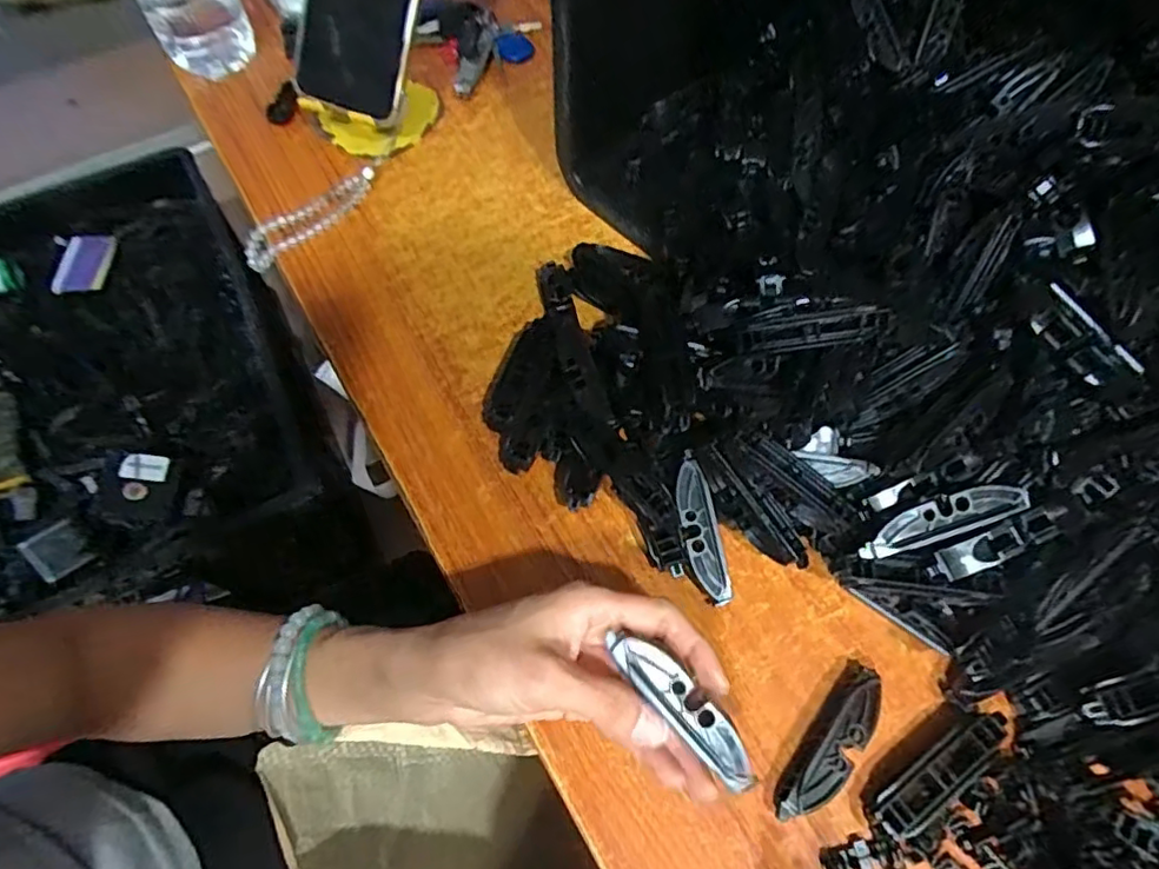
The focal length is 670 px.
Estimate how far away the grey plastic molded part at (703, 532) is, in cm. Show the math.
Endpoints: (686, 457), (717, 607)
Physical span ≈ 8.0 cm
Span in pixels = sqrt((717 - 686)^2 + (607 - 457)^2) = 153 px
Distance from the camera = focal length * physical span / span in pixels = 670 * 8.0 / 153 = 35.0 cm
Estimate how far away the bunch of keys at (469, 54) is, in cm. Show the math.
Endpoints: (414, 29), (539, 29)
Physical span ≈ 10.2 cm
Span in pixels = 539 - 414 = 125 px
Distance from the camera = focal length * physical span / span in pixels = 670 * 10.2 / 125 = 54.7 cm
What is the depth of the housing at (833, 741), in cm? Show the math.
Endpoints: (870, 667), (785, 822)
Physical span ≈ 8.4 cm
Span in pixels = sqrt((870 - 785)^2 + (822 - 667)^2) = 177 px
Distance from the camera = focal length * physical span / span in pixels = 670 * 8.4 / 177 = 31.8 cm
